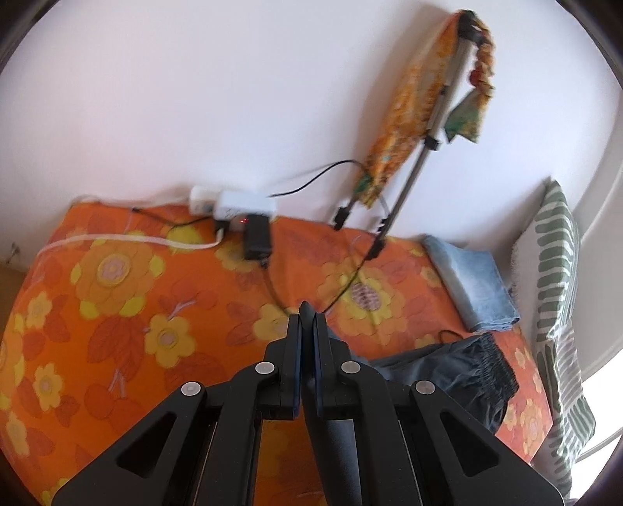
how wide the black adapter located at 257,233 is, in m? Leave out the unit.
0.040
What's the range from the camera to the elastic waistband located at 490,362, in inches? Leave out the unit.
11.3
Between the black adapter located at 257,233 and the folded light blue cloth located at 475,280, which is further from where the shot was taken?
folded light blue cloth
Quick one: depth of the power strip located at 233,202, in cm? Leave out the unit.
33.2
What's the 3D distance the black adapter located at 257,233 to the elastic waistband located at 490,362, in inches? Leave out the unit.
17.3
